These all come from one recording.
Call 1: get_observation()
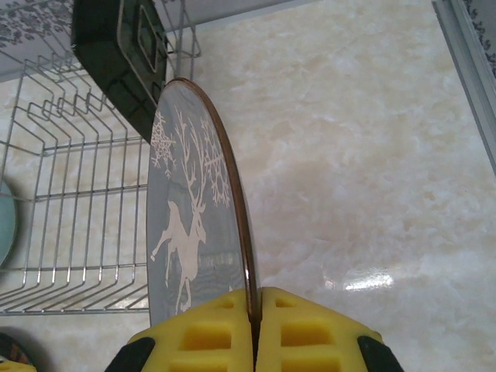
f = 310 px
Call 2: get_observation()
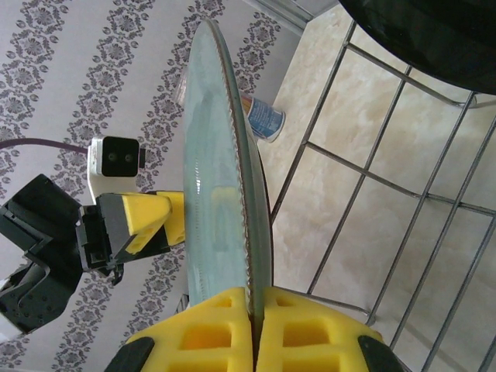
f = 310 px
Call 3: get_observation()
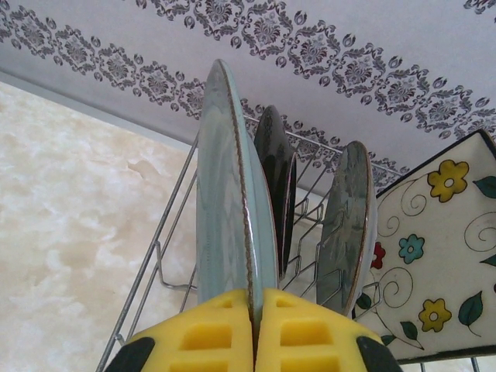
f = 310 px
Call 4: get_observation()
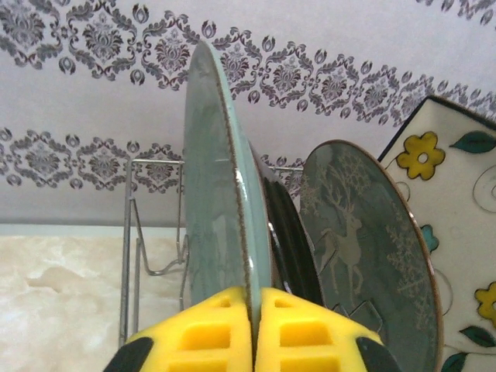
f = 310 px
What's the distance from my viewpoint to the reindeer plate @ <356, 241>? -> Somewhere near 27.4 cm.
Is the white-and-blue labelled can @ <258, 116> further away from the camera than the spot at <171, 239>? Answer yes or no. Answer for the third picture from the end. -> yes
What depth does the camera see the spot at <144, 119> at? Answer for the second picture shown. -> That's 66.7 cm.
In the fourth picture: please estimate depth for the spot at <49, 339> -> Roughly 25.4 cm.
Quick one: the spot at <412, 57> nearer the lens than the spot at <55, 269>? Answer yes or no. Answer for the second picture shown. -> yes
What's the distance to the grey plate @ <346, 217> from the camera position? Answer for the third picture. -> The depth is 36.4 cm.
